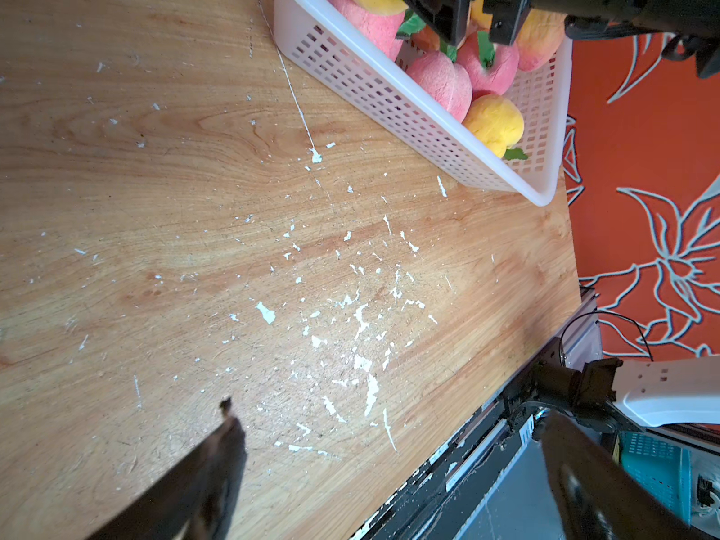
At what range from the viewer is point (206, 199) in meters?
0.236

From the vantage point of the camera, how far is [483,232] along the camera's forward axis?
16.78 inches

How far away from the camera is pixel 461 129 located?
23.7 cm

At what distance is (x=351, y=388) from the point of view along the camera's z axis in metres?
0.306

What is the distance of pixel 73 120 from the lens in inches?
7.76

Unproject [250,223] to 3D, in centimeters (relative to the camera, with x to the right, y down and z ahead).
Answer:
(-8.8, -3.6, 25.3)

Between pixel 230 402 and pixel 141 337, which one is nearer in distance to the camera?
pixel 141 337

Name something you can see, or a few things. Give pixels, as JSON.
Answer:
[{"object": "basket", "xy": [414, 117]}]

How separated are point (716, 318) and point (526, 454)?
0.435 meters

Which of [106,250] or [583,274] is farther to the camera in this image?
[583,274]

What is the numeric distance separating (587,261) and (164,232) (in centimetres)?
79.4

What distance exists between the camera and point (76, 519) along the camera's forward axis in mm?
201

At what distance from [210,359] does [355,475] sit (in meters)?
0.182

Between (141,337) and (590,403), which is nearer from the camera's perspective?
(141,337)

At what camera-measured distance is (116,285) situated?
20.9 cm

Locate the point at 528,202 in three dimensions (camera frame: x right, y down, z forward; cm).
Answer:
(29.1, -10.9, 49.5)

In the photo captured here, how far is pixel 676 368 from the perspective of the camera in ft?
1.154
